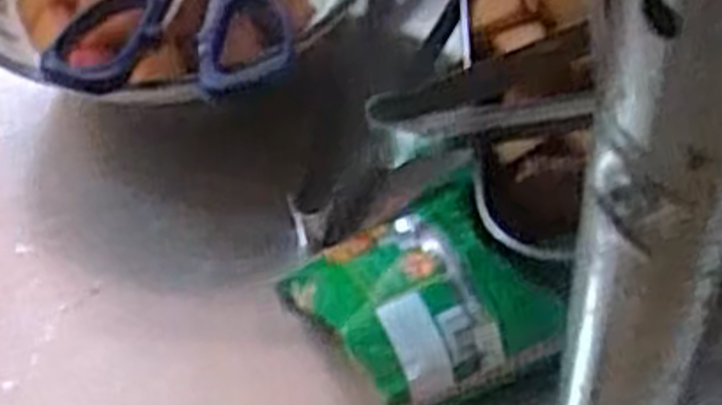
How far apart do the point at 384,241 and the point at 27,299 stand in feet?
0.51

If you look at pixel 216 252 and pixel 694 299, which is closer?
pixel 694 299

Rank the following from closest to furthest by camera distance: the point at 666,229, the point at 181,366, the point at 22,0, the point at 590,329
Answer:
the point at 666,229 → the point at 590,329 → the point at 181,366 → the point at 22,0

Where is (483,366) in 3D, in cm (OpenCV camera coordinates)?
(4.6, 6.2, 45.3)

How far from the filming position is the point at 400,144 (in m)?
0.49

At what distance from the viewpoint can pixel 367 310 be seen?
453mm

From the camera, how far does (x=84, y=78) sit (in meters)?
0.46

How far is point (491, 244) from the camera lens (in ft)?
1.54

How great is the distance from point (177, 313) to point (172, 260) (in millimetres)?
27

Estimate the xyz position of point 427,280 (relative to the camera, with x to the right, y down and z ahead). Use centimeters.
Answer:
(2.5, 2.9, 45.6)

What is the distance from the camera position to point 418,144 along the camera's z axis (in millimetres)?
488

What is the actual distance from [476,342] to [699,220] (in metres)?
0.22

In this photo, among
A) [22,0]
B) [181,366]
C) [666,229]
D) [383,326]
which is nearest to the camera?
[666,229]

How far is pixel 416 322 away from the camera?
0.45 meters

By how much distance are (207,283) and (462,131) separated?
0.13 metres

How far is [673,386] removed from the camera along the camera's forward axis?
0.30 metres

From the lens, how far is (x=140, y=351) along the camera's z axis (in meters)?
0.50

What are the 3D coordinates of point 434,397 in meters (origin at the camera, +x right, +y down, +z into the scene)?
(0.027, 0.072, 0.449)

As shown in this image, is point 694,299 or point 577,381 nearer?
point 694,299

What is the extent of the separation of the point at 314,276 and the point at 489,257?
0.07 meters

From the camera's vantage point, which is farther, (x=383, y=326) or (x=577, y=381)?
(x=383, y=326)

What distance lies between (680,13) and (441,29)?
379mm

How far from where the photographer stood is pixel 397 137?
0.48 metres
